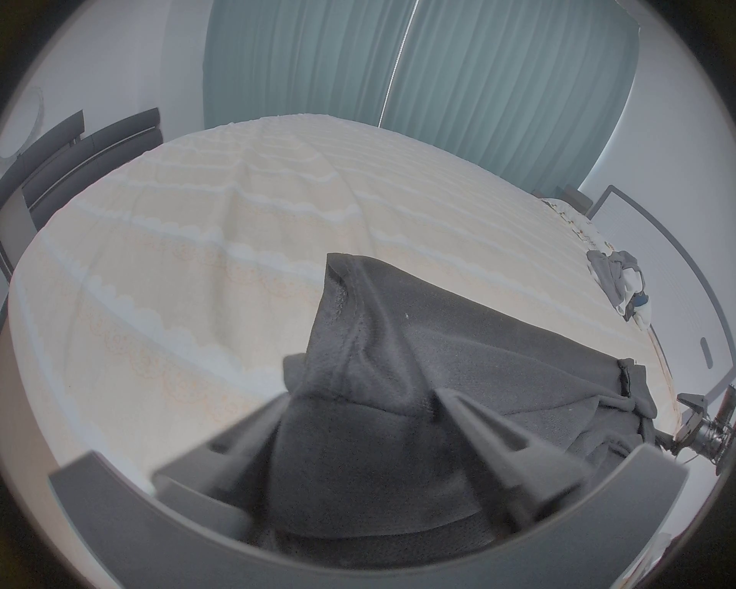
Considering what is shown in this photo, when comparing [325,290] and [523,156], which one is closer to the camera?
[325,290]

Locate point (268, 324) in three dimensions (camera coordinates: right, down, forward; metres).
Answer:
(-0.055, 0.017, 0.103)

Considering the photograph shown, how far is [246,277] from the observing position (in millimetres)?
118

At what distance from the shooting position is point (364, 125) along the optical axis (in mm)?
831

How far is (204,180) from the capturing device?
7.07 inches

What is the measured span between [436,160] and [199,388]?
75.9cm

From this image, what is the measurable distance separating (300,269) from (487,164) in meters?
1.706

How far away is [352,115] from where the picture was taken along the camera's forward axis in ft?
3.691

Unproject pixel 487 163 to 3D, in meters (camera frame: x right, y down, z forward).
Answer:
(0.902, -0.978, 1.172)

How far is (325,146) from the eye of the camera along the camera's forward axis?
359 mm

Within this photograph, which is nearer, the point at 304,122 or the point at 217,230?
the point at 217,230

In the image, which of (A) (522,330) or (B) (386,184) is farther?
(B) (386,184)

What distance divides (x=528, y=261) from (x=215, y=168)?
1.547 feet

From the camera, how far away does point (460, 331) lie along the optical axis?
0.140 metres

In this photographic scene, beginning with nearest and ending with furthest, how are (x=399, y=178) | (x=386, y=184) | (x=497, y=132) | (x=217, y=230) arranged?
(x=217, y=230) → (x=386, y=184) → (x=399, y=178) → (x=497, y=132)

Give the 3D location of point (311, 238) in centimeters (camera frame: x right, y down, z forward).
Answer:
(-4.5, -4.6, 15.6)

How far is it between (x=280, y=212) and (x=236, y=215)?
0.130 feet

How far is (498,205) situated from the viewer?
0.407 metres

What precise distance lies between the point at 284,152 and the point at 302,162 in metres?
0.066

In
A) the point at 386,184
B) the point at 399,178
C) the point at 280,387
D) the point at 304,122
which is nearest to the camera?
the point at 280,387

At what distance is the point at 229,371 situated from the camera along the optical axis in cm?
8.2

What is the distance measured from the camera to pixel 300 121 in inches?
23.28

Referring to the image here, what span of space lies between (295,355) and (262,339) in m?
0.020
